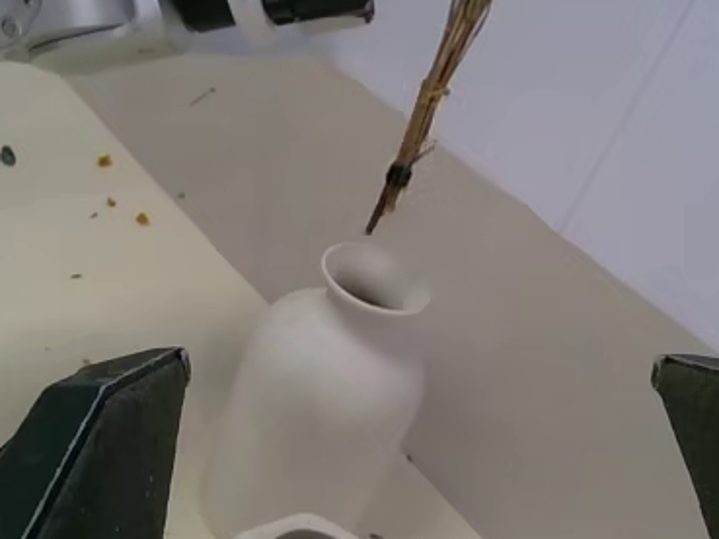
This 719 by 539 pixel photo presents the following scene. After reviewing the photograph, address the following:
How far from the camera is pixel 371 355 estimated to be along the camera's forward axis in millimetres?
298

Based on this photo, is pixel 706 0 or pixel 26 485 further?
pixel 706 0

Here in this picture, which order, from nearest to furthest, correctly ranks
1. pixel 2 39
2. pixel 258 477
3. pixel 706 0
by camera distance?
pixel 2 39
pixel 258 477
pixel 706 0

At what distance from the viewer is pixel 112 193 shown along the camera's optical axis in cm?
55.3

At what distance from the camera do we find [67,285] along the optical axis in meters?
0.45

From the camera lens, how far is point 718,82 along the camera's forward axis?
0.66 m

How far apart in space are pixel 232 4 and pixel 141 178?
33.4 cm

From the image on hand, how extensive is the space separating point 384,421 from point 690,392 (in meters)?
0.22

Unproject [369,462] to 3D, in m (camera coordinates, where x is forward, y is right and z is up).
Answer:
(0.315, 0.004, -0.079)

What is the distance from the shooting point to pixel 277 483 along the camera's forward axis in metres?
0.32

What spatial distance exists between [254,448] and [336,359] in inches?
2.24

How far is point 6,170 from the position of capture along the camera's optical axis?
0.53m

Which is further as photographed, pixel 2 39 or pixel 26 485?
pixel 2 39

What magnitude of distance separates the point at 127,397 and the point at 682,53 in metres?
0.70

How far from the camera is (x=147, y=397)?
0.283 ft

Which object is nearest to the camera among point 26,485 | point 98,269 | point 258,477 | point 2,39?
point 26,485

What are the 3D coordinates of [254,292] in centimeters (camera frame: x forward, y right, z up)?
(51.5, -6.9, -1.6)

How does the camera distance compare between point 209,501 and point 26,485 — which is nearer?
point 26,485

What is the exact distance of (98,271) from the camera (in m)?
0.47

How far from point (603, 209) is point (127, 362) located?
704mm

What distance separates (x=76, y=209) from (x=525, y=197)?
45.7 cm

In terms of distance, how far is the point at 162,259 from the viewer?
50.9cm

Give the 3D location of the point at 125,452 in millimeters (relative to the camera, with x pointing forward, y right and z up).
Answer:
(78, -24, -19)
